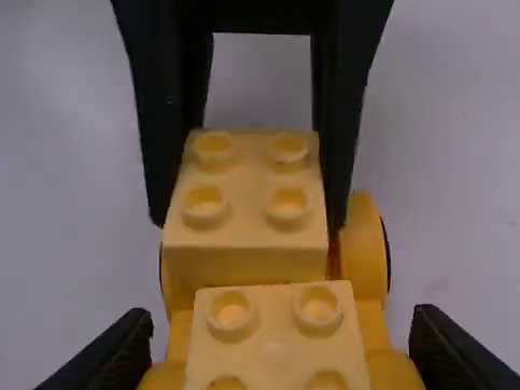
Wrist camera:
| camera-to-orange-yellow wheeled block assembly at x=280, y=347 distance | 78 millimetres |
